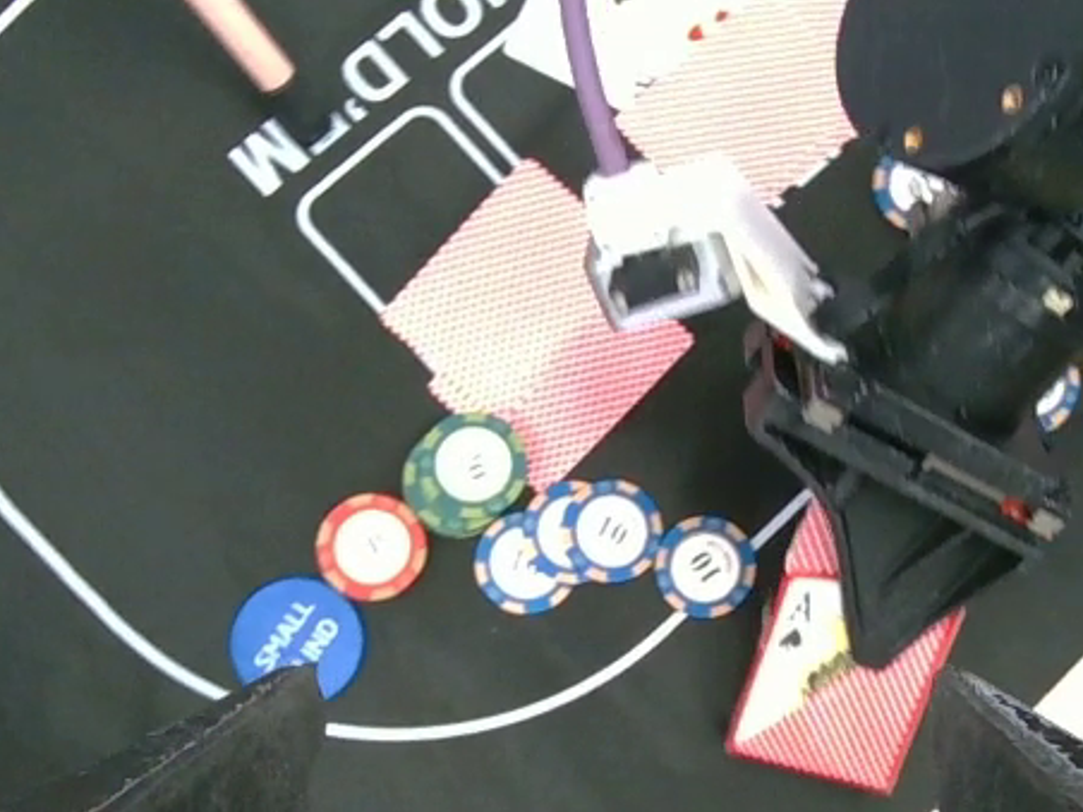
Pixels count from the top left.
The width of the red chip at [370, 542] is 4.1 cm.
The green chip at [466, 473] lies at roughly 38.0 cm from the camera.
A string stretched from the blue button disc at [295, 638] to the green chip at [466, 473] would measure 8.9 cm.
